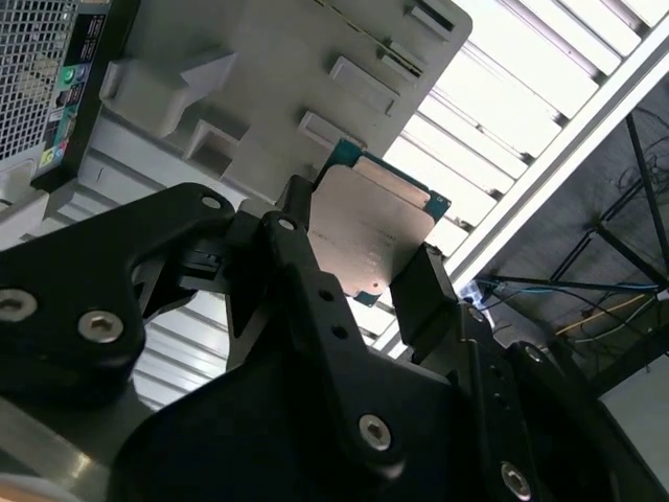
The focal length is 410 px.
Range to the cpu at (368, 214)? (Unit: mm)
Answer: 140 mm
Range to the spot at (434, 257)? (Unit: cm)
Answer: 14.2 cm
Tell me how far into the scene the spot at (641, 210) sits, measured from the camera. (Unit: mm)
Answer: 1274 mm
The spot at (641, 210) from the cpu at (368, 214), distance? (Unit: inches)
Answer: 58.4 in
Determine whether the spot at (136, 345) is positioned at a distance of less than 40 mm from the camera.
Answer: no
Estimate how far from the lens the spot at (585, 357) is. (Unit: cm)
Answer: 156.8 cm
